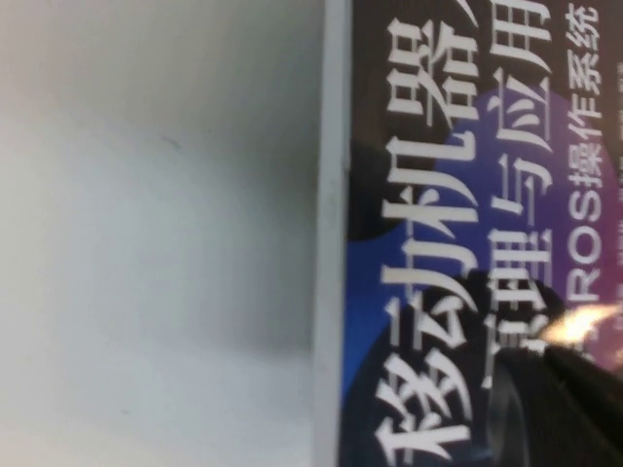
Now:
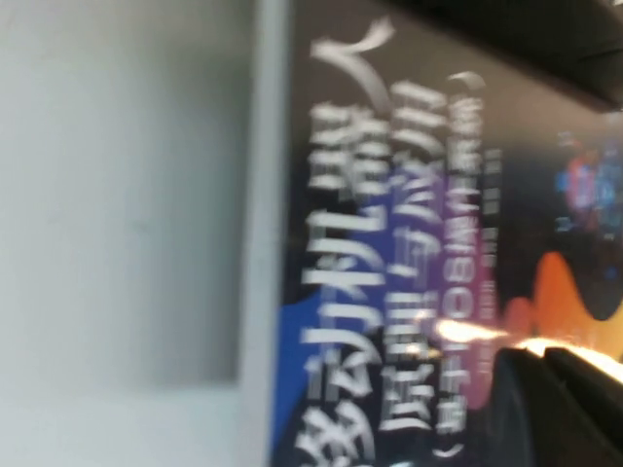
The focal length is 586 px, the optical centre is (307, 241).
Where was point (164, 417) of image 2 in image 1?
[185, 361]
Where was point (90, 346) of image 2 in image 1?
[104, 270]
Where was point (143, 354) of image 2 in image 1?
[164, 287]
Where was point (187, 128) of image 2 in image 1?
[225, 53]
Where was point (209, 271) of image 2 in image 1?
[245, 207]
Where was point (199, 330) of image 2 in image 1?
[230, 269]
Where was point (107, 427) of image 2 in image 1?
[119, 362]
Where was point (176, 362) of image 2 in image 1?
[202, 301]
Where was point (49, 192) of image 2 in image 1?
[69, 102]
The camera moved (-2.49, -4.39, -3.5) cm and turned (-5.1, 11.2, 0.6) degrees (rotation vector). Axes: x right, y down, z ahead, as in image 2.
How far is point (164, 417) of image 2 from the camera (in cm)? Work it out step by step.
In image 1: (185, 361)
Lens distortion: small
With the camera's turn undone = (185, 361) rotated by (5.1, -11.2, -0.6) degrees = (63, 315)
Parallax in y = 315 − 417 = -102 px
Pixels from centre = 315 − 241 = 74 px
Depth = (focal length × move down − pixels from centre × move ahead) ÷ parallax = (586 × (-4.39) − 74 × (-3.5)) ÷ (-102) = (-2572.54 − (-259)) ÷ (-102) = -2313.54 ÷ (-102) = 22.7 cm
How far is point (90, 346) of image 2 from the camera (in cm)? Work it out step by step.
In image 1: (104, 270)
Lens distortion: small
With the camera's turn undone = (104, 270) rotated by (5.1, -11.2, -0.6) degrees = (-35, 221)
Parallax in x = -35 − 90 = -125 px
Pixels from centre = -35 − 307 = -342 px
Depth = (focal length × move right − pixels from centre × move ahead) ÷ parallax = (586 × (-2.49) − (-342) × (-3.5)) ÷ (-125) = (-1459.14 − 1197) ÷ (-125) = -2656.14 ÷ (-125) = 21.2 cm
